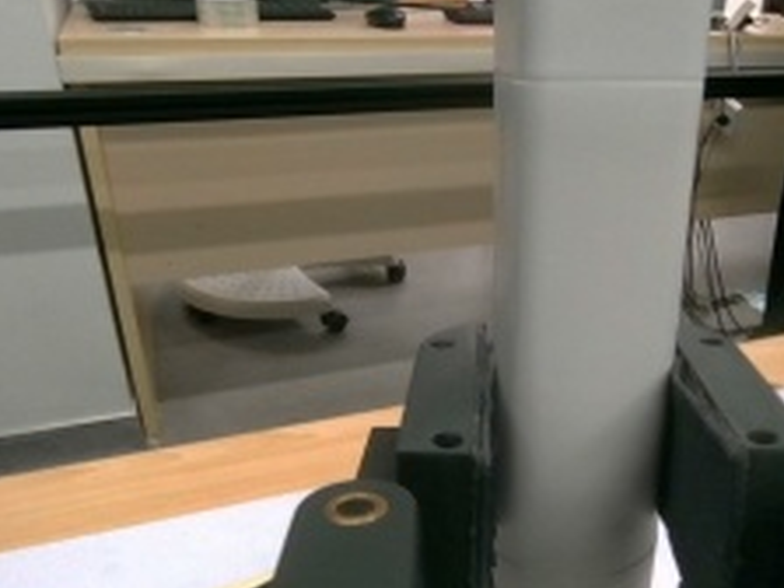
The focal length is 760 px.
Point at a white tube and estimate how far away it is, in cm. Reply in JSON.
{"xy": [600, 19], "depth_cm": 7.6}
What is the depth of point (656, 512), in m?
0.10
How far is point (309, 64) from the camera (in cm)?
124.4
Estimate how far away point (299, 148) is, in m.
1.34
